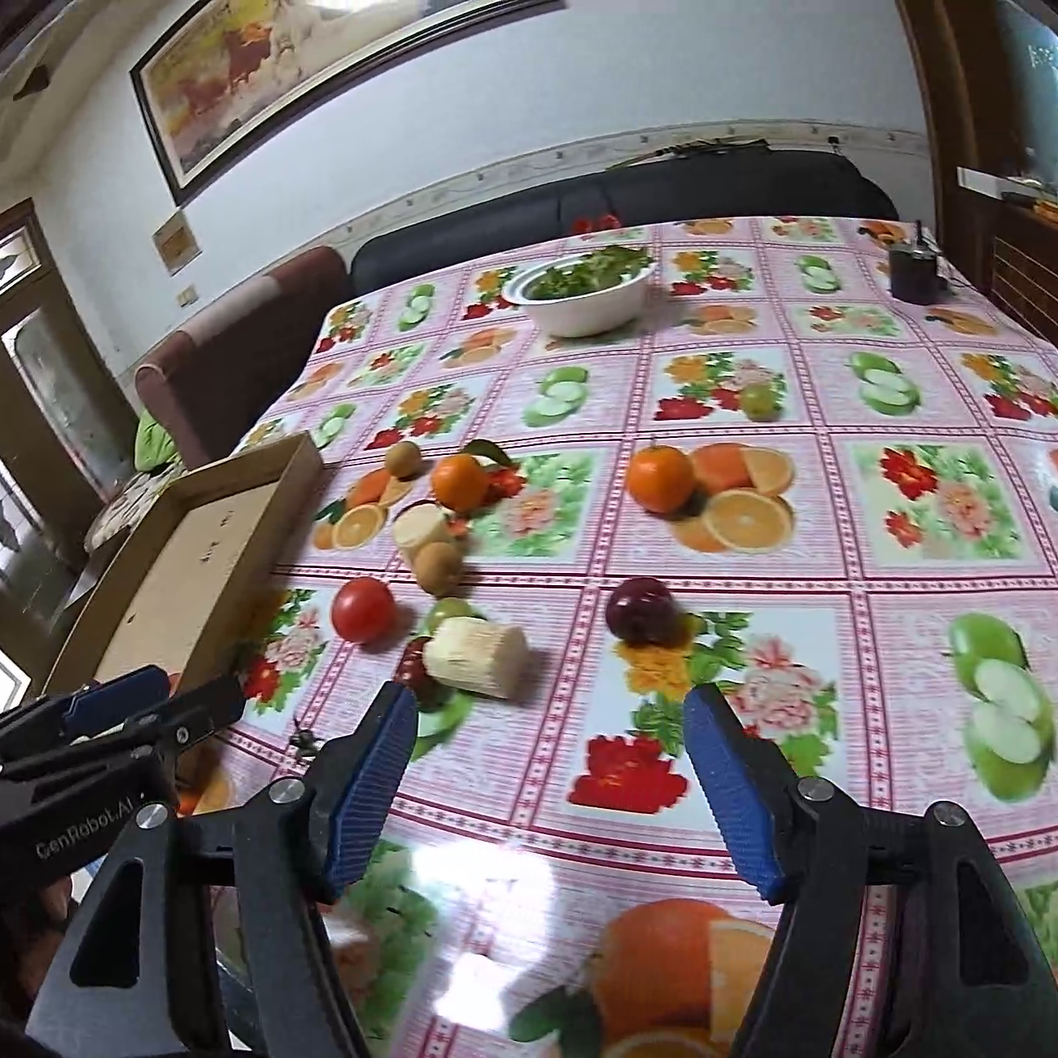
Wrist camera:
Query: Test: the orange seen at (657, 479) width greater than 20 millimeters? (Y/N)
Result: Y
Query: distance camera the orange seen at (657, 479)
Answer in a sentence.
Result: From where the picture was taken, the orange seen at (657, 479) is about 24.1 centimeters away.
